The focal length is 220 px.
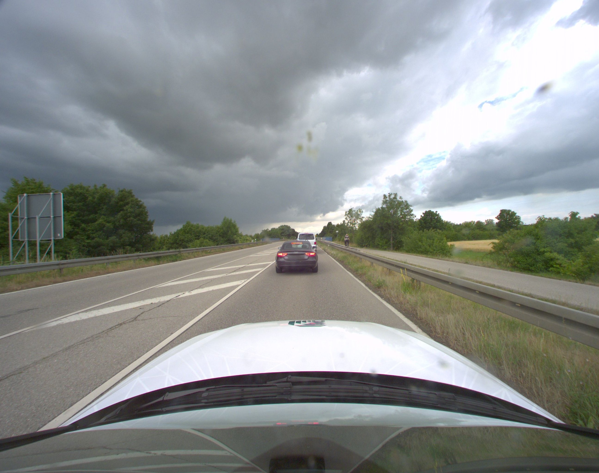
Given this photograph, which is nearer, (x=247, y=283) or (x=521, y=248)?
(x=247, y=283)

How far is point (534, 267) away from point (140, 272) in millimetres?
17102

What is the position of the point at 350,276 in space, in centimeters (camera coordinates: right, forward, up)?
(178, 854, -154)

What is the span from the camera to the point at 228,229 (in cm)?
3782

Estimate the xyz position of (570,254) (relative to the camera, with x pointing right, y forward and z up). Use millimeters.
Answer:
(10253, 8598, -728)

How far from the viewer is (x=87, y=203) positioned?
2371 cm

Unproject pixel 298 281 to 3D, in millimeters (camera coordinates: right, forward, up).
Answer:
(-168, 7776, -1579)

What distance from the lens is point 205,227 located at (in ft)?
120

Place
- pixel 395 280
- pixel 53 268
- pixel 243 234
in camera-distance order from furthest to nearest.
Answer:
pixel 243 234, pixel 53 268, pixel 395 280

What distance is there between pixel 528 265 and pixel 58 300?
632 inches

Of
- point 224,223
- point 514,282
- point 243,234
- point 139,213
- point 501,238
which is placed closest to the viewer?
point 514,282

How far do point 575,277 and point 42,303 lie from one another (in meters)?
16.1

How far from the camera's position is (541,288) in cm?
618

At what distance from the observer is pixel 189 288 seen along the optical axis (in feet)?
22.5

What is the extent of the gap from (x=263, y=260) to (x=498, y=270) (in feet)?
40.7

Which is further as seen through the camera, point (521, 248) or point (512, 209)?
point (512, 209)

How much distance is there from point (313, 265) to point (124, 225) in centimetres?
2497

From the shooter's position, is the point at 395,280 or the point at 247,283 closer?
the point at 395,280

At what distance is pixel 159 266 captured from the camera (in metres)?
12.9

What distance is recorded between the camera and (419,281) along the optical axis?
5.57 meters

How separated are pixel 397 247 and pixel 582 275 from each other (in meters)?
16.9

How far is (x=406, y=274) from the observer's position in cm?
590

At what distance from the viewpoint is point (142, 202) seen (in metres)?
26.0
